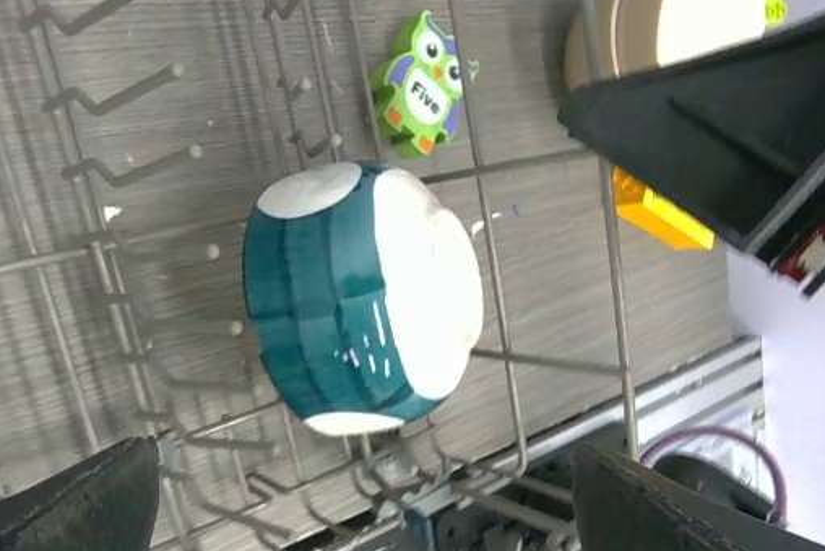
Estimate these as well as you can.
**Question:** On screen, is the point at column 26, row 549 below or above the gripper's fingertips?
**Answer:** Below

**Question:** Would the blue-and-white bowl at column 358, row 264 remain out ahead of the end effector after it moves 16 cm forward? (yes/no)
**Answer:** No

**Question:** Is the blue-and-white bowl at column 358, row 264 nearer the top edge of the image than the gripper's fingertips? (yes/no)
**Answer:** Yes

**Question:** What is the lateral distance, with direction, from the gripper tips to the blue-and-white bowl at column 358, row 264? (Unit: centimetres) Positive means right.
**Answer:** -0.3

